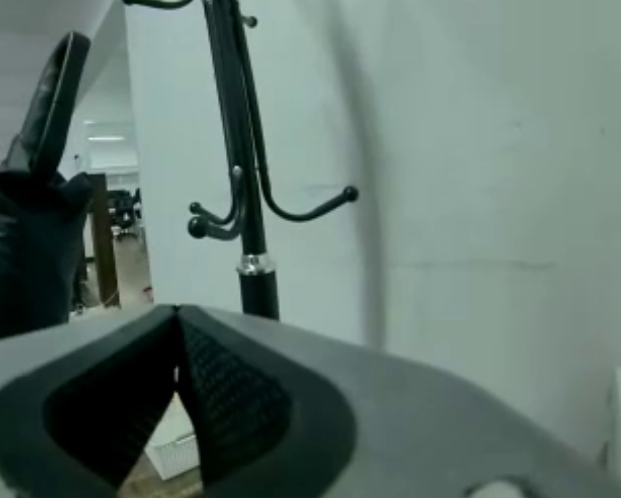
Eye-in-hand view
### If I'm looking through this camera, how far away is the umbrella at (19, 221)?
10.9 cm.

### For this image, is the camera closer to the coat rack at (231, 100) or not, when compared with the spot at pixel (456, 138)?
Yes.

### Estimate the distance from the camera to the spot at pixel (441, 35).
46.5 cm.

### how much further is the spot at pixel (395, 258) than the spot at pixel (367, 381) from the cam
56.8 cm.

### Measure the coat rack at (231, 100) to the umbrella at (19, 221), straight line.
31.7 cm.

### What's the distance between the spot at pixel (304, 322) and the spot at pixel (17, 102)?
512.0 cm.

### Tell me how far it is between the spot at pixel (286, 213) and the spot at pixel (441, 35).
40.4 cm.

